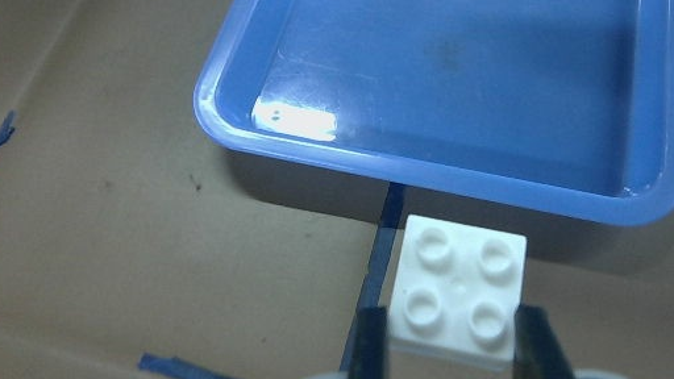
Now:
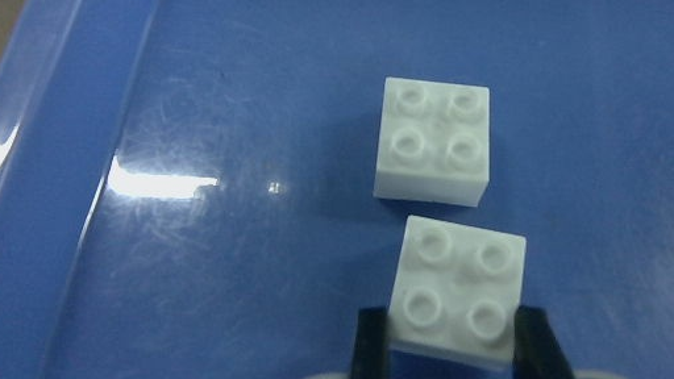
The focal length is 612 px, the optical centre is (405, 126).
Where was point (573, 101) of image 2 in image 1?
out of view
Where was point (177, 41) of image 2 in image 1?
out of view
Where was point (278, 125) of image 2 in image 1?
out of view
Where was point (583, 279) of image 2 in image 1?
[518, 16]
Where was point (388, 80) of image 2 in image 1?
out of view
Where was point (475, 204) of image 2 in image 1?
out of view
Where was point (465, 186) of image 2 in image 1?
out of view
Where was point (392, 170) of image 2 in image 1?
out of view
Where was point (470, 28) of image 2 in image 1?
out of view
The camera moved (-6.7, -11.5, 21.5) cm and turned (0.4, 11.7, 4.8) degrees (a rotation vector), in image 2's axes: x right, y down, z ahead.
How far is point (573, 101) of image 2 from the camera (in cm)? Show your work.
Same point in image 1: out of view, so can't triangulate
Estimated depth ≈ 21.2 cm
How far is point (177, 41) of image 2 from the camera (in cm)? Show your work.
Same point in image 1: out of view, so can't triangulate
Estimated depth ≈ 20.8 cm
